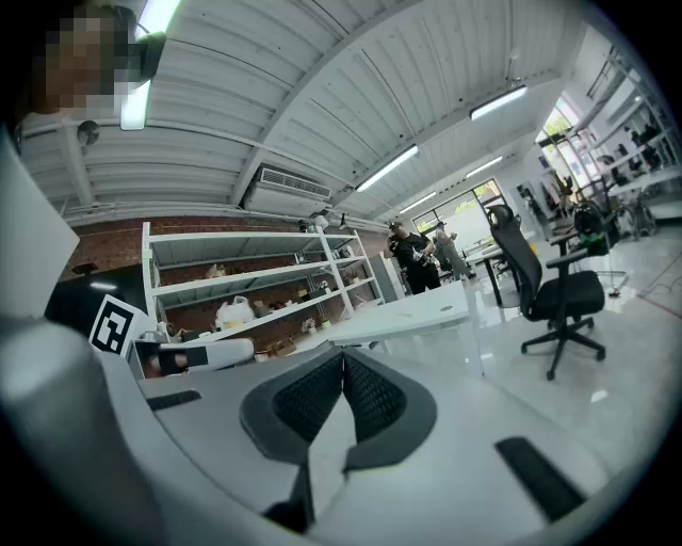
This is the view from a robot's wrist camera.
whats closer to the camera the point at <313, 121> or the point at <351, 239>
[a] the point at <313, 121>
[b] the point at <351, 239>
a

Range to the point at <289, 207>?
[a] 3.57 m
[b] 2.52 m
b

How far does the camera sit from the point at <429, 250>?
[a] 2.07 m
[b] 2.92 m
a

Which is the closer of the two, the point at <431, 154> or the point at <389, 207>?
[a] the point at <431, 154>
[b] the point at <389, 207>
a

